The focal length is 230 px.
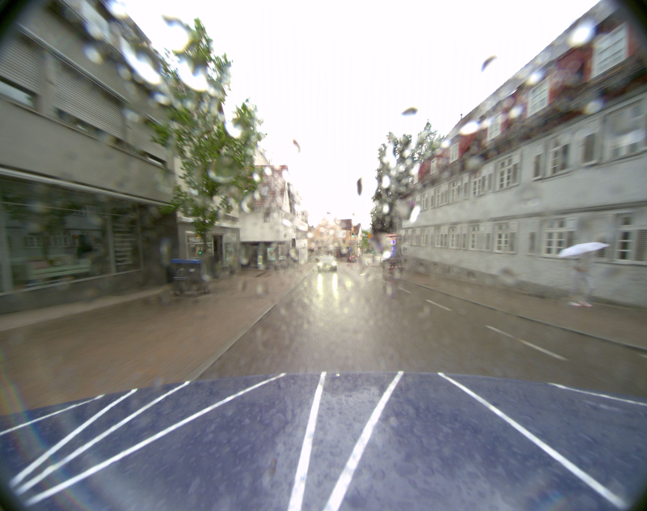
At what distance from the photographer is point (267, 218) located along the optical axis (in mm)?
20706

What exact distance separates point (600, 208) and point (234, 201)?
11.4 m

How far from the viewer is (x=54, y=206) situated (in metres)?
7.34

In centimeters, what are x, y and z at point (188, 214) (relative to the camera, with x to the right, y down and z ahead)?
(-518, -163, 861)

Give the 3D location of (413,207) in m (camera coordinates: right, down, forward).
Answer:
(8.18, -4.67, 20.97)

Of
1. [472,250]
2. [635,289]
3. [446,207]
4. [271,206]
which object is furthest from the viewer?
[271,206]

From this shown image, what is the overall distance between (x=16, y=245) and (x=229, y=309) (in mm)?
6121

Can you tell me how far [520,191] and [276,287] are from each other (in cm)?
1156

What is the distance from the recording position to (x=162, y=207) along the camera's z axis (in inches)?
348

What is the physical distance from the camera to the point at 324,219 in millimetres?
71228

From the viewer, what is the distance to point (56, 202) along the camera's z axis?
6727 millimetres

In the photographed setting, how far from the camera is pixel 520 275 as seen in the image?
9.55m

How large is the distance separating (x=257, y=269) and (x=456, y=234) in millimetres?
15970

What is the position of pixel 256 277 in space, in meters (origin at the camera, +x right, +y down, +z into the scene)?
(-4.52, 1.28, 15.05)

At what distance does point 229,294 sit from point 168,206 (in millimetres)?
3913

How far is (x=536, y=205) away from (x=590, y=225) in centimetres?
202

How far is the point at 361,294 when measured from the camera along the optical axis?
948 centimetres

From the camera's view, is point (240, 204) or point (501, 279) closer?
point (240, 204)

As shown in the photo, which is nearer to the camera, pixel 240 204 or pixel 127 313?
pixel 127 313

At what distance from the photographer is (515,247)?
9.75 m

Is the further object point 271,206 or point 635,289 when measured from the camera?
point 271,206

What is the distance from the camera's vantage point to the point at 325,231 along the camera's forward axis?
2813 inches

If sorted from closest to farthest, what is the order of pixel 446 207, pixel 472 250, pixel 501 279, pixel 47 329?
1. pixel 47 329
2. pixel 501 279
3. pixel 472 250
4. pixel 446 207
